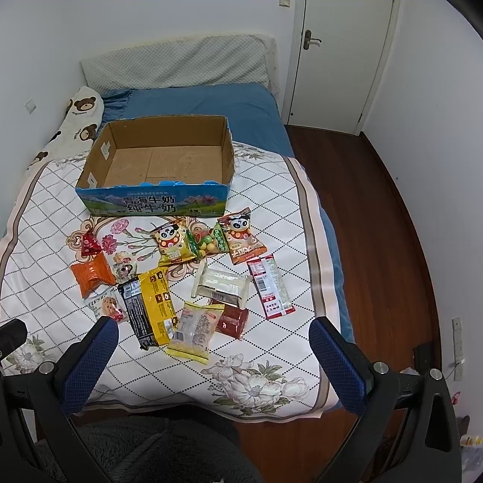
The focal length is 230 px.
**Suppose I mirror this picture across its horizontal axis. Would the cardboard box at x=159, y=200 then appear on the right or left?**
left

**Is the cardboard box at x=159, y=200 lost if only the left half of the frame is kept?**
no

